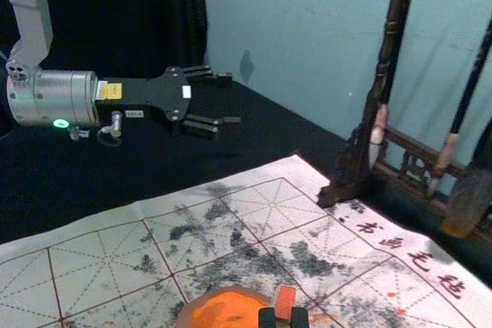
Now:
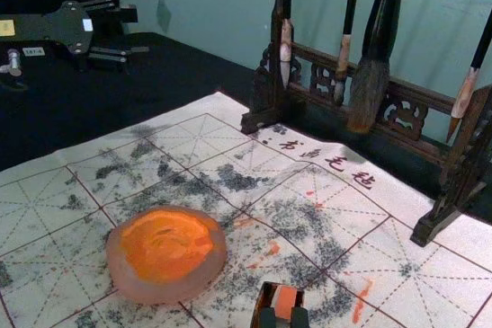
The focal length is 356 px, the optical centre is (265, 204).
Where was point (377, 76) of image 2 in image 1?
[487, 187]
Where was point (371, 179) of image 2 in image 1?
[461, 285]
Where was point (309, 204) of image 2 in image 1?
[391, 309]
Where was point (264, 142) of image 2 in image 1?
[341, 220]
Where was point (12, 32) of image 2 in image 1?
[119, 96]
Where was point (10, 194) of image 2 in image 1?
[89, 245]
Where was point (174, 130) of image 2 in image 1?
[249, 193]
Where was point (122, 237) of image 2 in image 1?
[193, 318]
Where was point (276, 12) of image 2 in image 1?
[373, 94]
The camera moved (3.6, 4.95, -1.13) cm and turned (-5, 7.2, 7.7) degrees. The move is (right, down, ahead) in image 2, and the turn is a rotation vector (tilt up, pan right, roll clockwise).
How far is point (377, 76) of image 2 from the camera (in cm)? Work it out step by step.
In image 1: (487, 187)
Lens distortion: small
Corrected for the turn = (487, 187) rotated by (5, -7.2, -7.7) degrees = (425, 133)
Disparity in y = 133 - 76 = 57 px
Pixels from centre = 133 - 204 = -71 px
Depth = (focal length × move down - pixels from centre × move ahead) / disparity = (356 × 4.95 - (-71) × (-1.13)) / 57 = (1762.2 - 80.23) / 57 = 1681.97 / 57 = 29.5 cm
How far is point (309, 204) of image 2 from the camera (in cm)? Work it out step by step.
In image 1: (391, 309)
Lens distortion: small
Corrected for the turn = (391, 309) rotated by (5, -7.2, -7.7) degrees = (351, 259)
Disparity in y = 259 - 204 = 55 px
Pixels from centre = 259 - 204 = 55 px
Depth = (focal length × move down - pixels from centre × move ahead) / disparity = (356 × 4.95 - 55 × (-1.13)) / 55 = (1762.2 - (-62.15)) / 55 = 1824.35 / 55 = 33.2 cm
